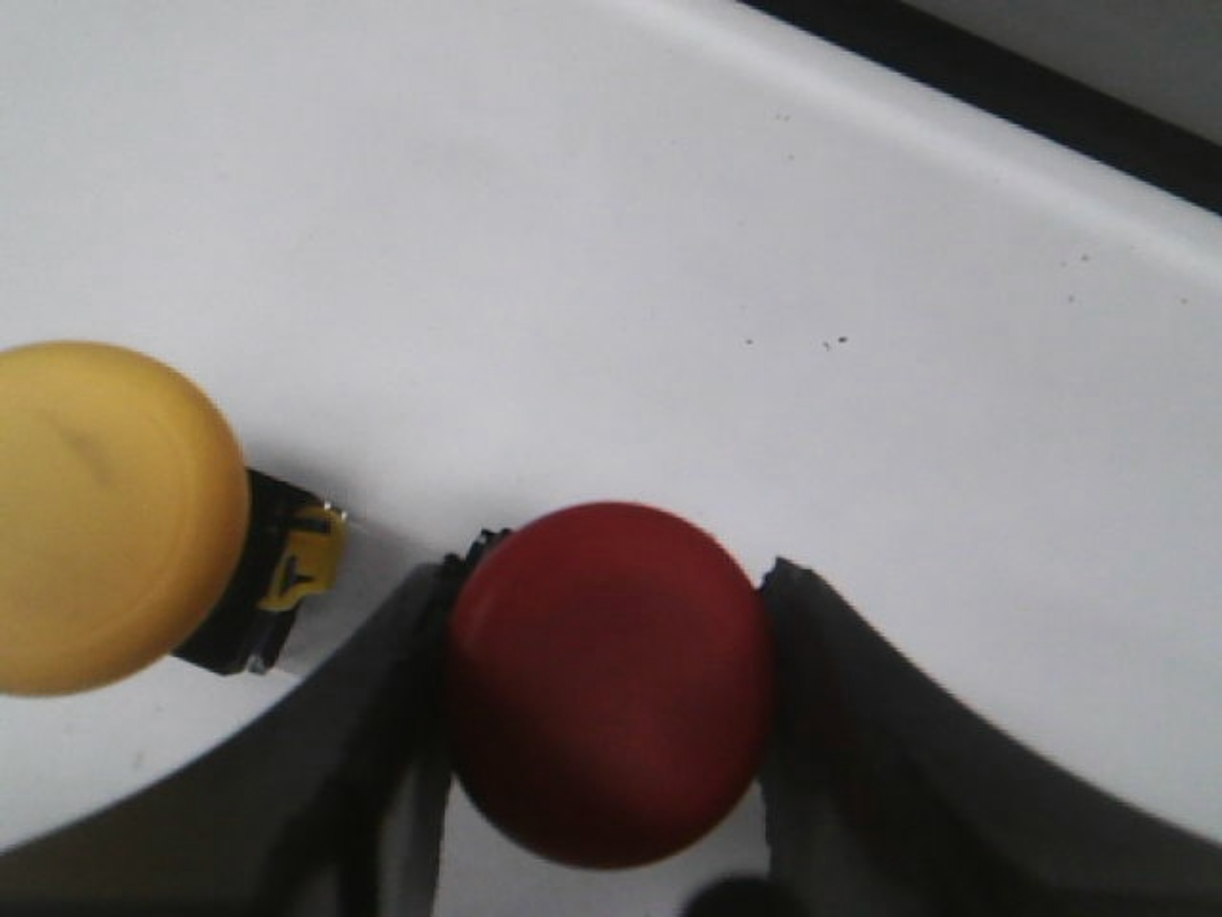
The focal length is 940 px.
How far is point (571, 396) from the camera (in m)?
0.189
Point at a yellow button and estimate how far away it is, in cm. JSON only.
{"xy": [125, 501], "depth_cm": 10.0}
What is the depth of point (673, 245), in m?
0.200
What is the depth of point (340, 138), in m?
0.194
